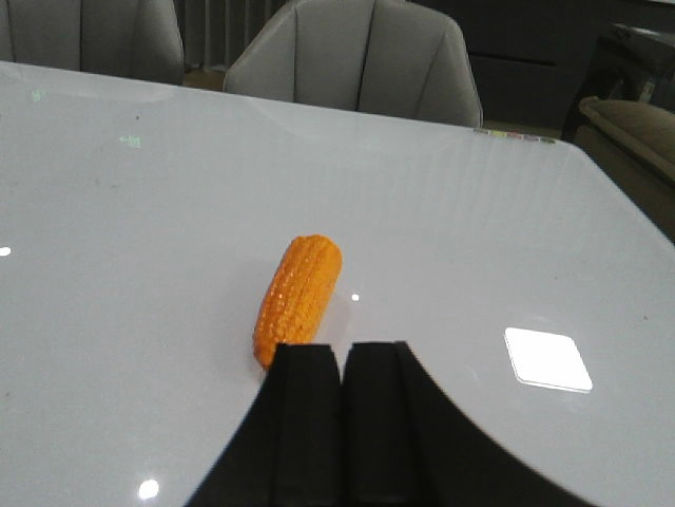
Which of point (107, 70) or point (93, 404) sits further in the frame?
point (107, 70)

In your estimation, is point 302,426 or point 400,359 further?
point 400,359

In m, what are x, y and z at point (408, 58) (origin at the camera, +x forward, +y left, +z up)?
(0.992, -0.142, 0.347)

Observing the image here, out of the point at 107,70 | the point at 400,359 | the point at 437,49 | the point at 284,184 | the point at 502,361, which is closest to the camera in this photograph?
the point at 400,359

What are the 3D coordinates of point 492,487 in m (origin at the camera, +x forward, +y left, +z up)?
(0.069, -0.021, -0.032)

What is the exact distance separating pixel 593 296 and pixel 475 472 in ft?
1.475

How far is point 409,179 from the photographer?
2.143 feet

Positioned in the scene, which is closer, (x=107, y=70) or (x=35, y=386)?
(x=35, y=386)

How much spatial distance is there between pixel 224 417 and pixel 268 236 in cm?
21.3

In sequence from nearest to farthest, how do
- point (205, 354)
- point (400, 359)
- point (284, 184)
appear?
point (400, 359)
point (205, 354)
point (284, 184)

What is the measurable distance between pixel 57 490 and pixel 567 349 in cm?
34.7

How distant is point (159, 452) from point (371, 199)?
371 millimetres

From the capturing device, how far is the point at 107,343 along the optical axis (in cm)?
34.3

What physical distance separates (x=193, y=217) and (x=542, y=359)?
0.331 metres

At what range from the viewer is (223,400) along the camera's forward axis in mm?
315

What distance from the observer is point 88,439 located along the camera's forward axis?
28.1cm

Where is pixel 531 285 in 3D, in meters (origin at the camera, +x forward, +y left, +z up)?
(0.471, -0.178, -0.040)

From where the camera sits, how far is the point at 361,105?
41.08 inches

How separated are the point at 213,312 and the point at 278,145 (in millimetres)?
364

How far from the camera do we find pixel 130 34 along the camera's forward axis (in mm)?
1093

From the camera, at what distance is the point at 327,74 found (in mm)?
1020

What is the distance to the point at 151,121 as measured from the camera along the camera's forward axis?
716mm

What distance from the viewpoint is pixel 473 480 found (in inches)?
2.78
